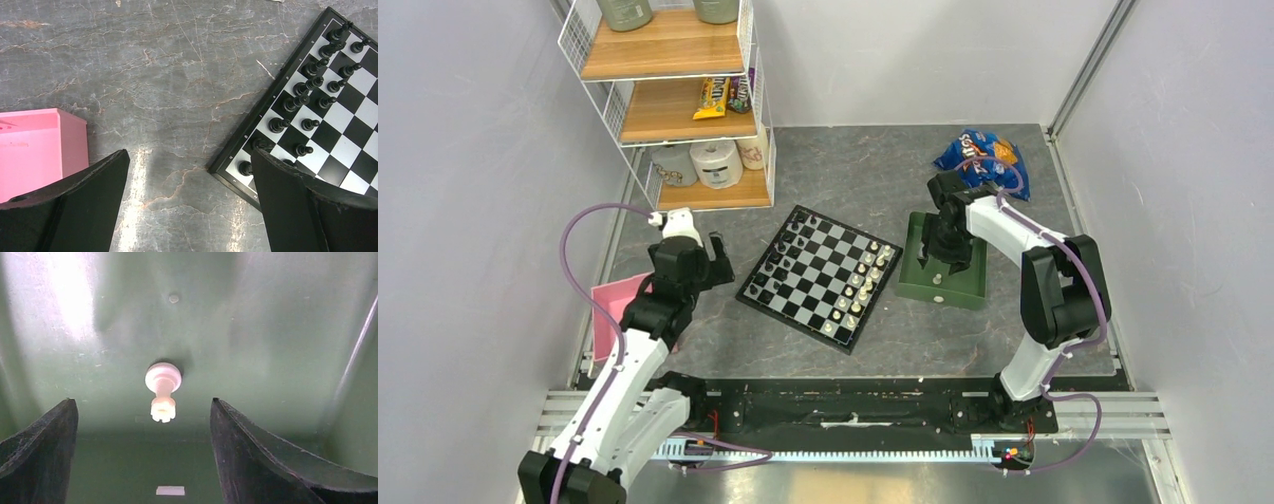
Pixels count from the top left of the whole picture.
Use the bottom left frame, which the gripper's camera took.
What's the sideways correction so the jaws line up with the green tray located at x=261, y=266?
Right: 4.9 centimeters
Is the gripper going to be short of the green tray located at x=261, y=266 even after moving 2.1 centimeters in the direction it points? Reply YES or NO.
YES
